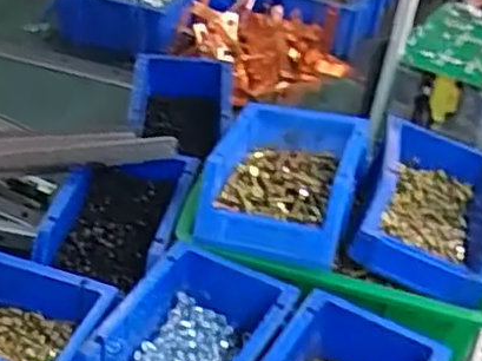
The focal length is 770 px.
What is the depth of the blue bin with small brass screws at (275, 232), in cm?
60.8
